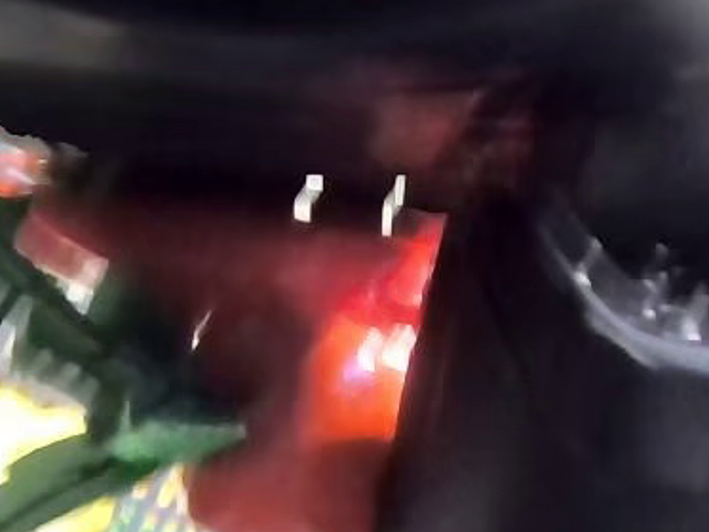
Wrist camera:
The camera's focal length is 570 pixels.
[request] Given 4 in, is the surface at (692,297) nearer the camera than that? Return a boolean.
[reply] True
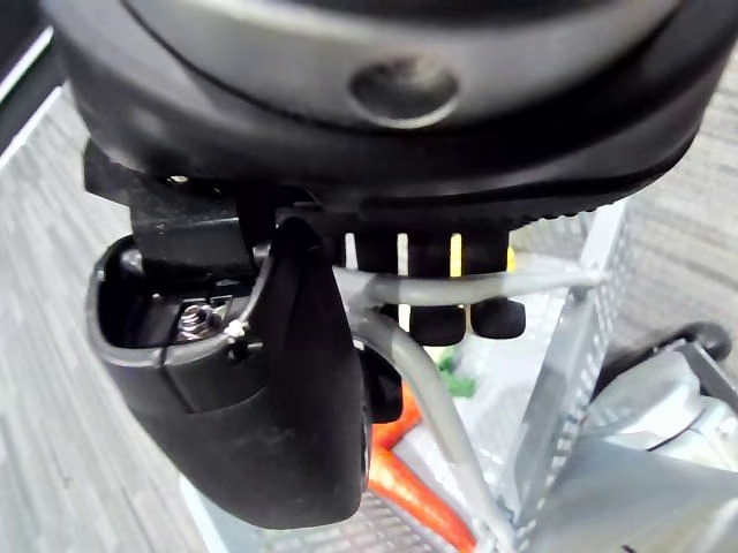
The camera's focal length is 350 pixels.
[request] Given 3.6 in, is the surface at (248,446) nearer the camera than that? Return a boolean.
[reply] True
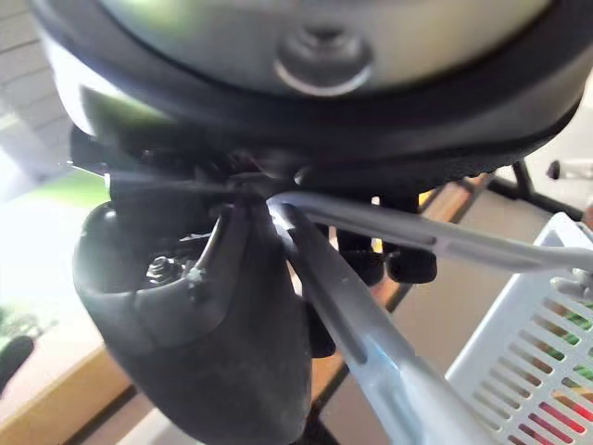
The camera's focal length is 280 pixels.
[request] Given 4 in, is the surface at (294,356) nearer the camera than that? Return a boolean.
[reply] True
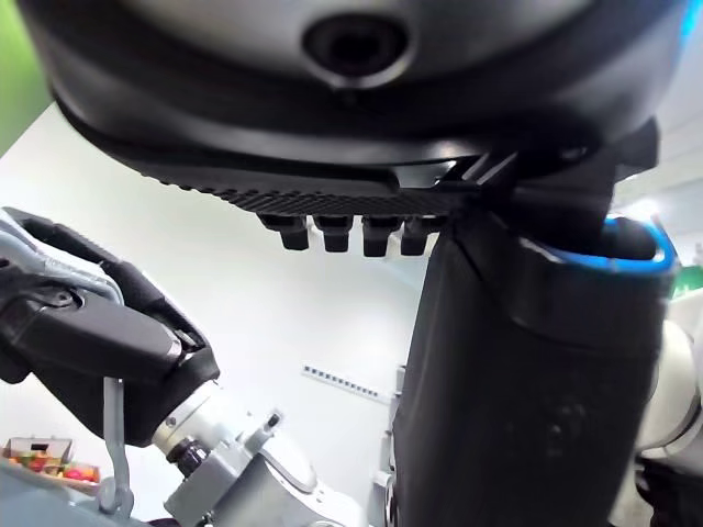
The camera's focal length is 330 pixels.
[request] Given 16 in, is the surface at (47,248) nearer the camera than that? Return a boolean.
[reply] True
